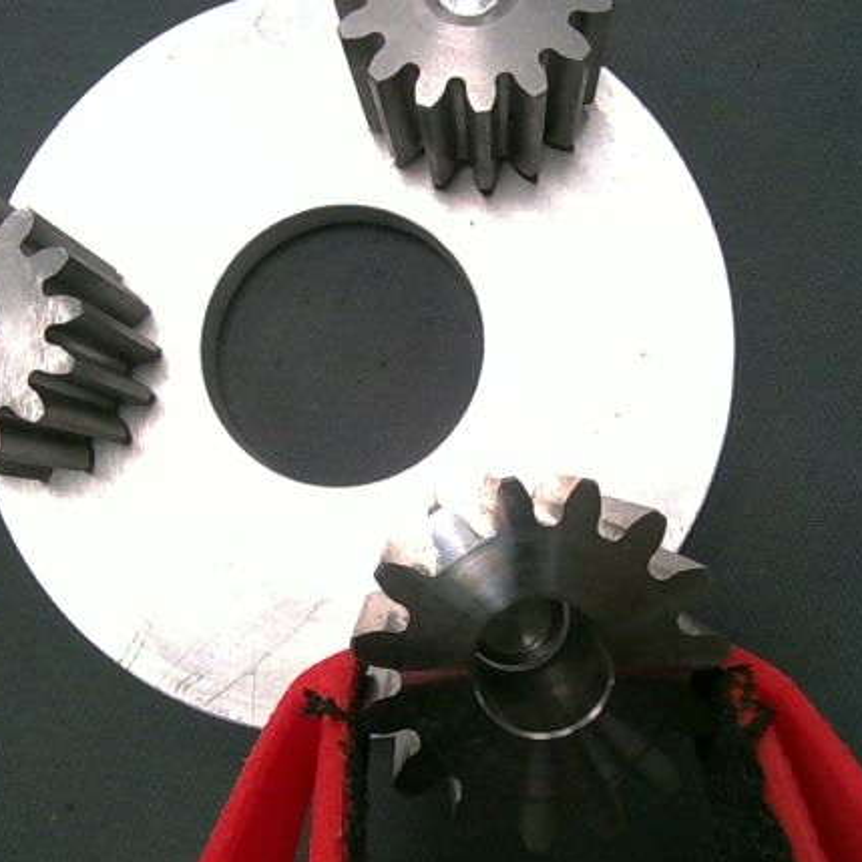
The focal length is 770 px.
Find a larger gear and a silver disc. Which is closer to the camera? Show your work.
Larger gear: pixel (531, 654), depth ≈ 9.0 cm
Silver disc: pixel (216, 573), depth ≈ 13.9 cm
Comparison: 9.0 < 13.9
Closer: larger gear
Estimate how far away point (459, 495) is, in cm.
13.8
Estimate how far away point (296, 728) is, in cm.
8.1
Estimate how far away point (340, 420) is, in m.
0.146
